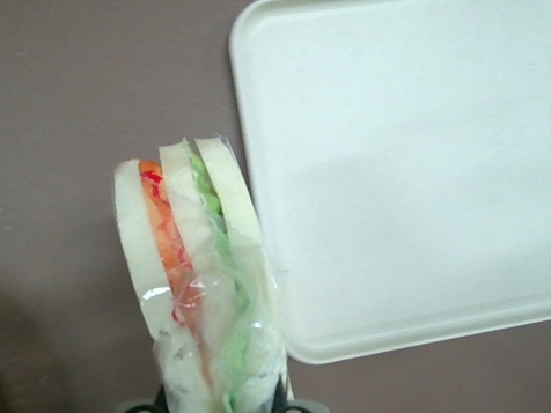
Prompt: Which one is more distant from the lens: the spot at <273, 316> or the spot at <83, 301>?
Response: The spot at <83, 301>

